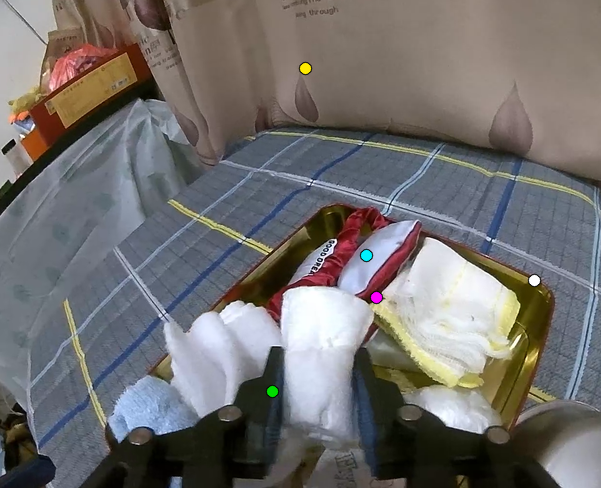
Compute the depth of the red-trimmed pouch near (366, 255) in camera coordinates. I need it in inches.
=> 6.4 inches
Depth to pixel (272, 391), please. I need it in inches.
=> 3.3 inches
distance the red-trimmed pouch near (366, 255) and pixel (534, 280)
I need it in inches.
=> 4.1 inches
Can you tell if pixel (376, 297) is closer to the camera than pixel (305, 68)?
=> Yes
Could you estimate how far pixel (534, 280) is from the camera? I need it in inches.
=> 5.2 inches
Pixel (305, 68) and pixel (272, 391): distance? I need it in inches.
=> 16.6 inches
